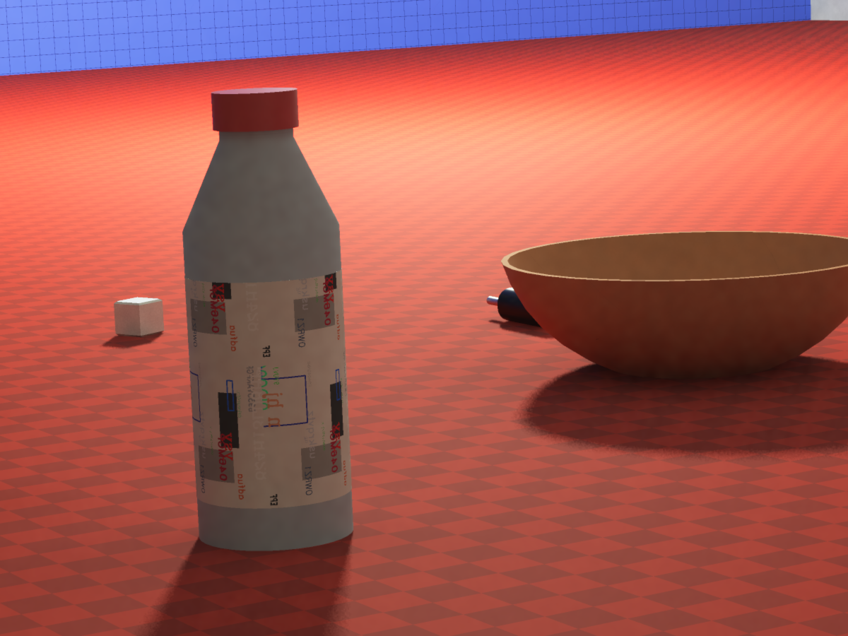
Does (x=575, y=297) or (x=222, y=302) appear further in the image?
(x=575, y=297)

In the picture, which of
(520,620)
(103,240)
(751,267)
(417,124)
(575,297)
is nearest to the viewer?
(520,620)

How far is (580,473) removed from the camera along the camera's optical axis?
3.263 ft

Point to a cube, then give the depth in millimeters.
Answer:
(138, 316), 1378 millimeters

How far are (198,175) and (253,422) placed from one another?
143.5 centimetres

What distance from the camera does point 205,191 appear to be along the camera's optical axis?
2.918ft

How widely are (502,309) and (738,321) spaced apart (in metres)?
0.252

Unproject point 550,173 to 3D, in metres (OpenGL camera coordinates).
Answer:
(0.107, 0.123, -2.189)

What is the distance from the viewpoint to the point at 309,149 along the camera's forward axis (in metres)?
2.531

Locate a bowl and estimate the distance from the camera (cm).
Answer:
[686, 310], 114.0 cm

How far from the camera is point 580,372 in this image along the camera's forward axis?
1217mm

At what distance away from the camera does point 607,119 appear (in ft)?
9.059

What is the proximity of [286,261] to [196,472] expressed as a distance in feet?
0.284

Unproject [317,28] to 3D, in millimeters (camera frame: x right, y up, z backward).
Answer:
(-186, 505, -4501)

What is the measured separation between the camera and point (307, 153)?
97.79 inches

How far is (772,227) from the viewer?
5.744 ft

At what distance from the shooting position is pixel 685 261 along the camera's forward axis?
1303 mm

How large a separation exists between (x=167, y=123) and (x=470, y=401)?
1.860 m

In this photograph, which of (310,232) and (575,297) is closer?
(310,232)
